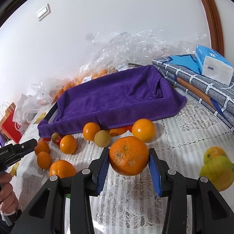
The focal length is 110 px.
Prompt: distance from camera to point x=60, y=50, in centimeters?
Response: 44.3 centimeters.

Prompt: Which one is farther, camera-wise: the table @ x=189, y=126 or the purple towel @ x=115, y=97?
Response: The purple towel.

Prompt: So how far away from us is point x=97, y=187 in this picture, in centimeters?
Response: 6.4 centimeters.

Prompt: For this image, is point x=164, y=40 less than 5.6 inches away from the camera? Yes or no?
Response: No.

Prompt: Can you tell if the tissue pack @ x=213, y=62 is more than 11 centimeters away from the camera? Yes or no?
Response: Yes.

